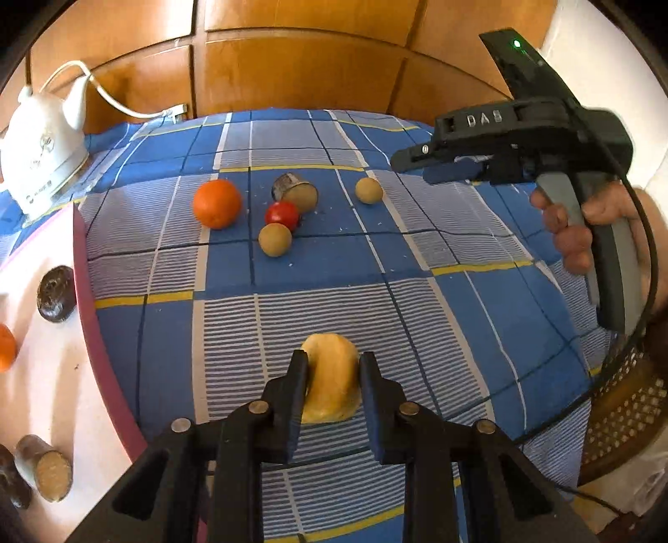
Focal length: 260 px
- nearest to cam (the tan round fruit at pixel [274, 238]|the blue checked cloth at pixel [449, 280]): the tan round fruit
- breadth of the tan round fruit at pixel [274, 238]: 2.4 centimeters
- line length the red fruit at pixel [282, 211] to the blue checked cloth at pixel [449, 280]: 14.6 centimeters
